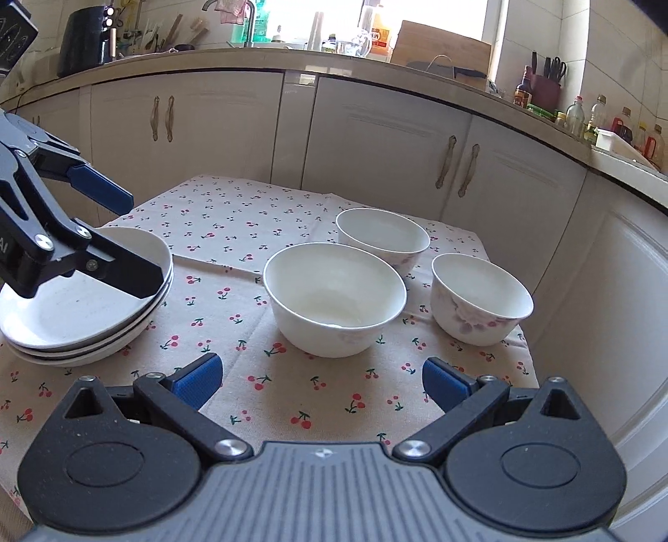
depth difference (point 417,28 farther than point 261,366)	58.7 centimeters.
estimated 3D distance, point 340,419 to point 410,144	67.8 centimeters.
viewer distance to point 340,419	19.7 centimeters.
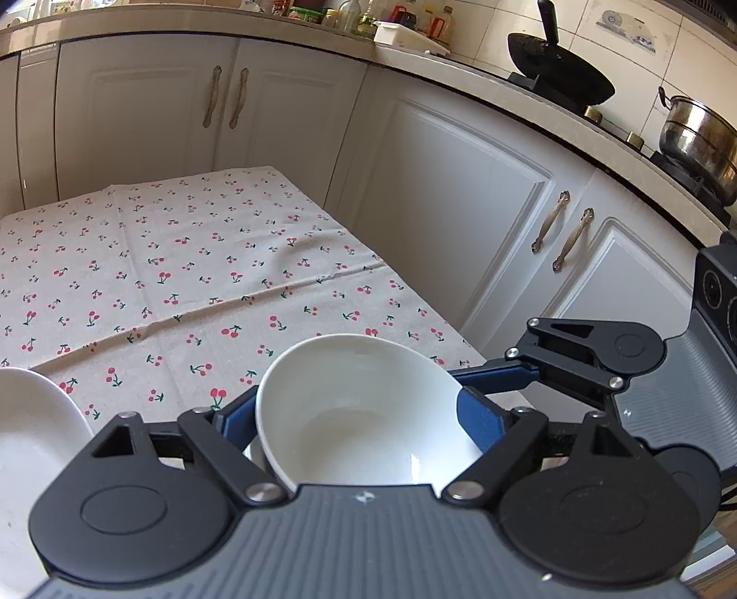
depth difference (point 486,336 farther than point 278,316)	45.2 centimeters.
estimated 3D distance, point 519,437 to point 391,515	4.9 centimeters.
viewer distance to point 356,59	72.2 centimeters.
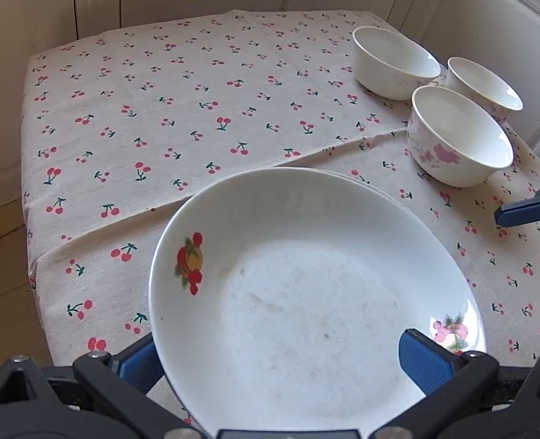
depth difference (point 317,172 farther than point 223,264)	2.5 centimeters.
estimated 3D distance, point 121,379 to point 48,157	24.4 centimeters.
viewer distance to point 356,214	18.7 centimeters.
